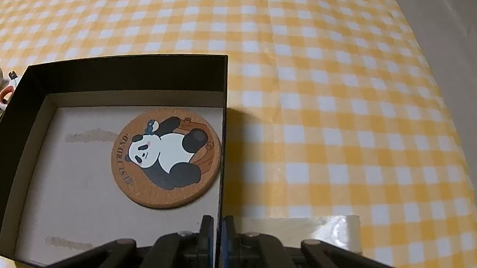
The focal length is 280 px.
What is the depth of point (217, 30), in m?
0.330
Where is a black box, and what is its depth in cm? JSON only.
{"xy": [46, 201], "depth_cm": 22.7}
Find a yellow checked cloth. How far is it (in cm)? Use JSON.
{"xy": [339, 120], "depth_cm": 26.7}
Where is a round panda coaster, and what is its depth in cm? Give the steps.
Position in the image: (165, 160)
Edges: (111, 158), (220, 158)
Span in the image = 220 - 111 = 109 px
Physical span ~ 9.9 cm
Depth = focal length * physical span / span in the image = 280 * 9.9 / 109 = 25.4 cm
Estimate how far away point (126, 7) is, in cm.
37.1
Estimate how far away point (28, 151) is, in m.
0.232
